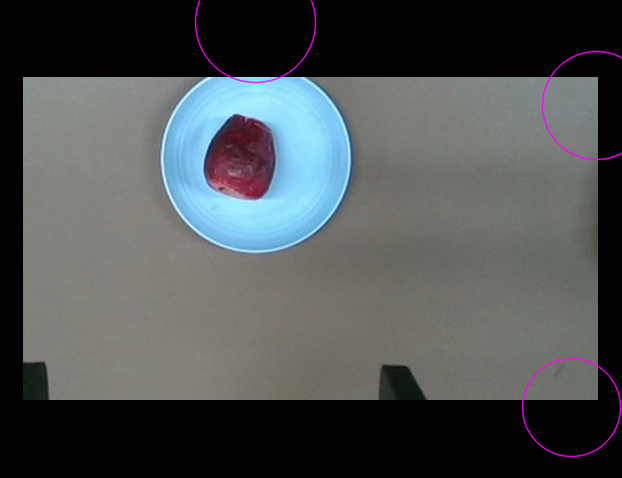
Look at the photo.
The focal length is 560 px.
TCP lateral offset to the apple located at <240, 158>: Right by 0.2 centimeters.
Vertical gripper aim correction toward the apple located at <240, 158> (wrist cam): Up.
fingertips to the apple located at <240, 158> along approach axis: 36.6 centimeters.
